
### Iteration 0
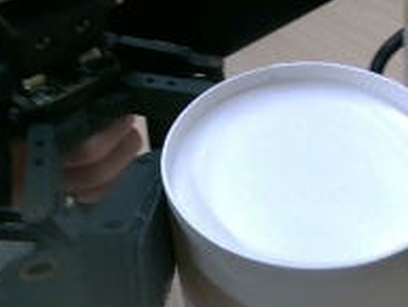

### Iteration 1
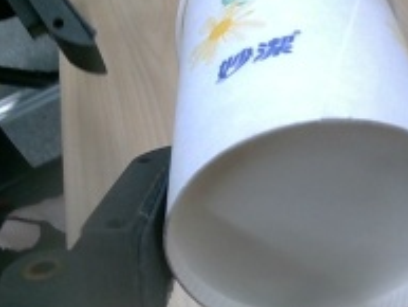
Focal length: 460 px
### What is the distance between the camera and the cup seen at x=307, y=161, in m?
The cup seen at x=307, y=161 sits about 0.060 m away.

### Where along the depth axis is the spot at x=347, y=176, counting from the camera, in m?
Looks like 0.061 m.

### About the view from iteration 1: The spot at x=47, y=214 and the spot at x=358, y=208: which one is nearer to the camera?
It looks like the spot at x=358, y=208 is nearer.

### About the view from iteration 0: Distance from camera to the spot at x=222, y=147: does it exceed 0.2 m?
no

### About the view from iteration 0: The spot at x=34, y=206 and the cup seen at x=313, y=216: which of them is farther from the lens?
The spot at x=34, y=206, I'd say.

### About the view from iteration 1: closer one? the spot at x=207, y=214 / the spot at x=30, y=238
It's the spot at x=207, y=214.

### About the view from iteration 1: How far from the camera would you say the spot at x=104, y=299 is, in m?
About 0.065 m from the camera.

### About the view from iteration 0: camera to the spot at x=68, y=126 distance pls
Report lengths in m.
I'd estimate 0.204 m.

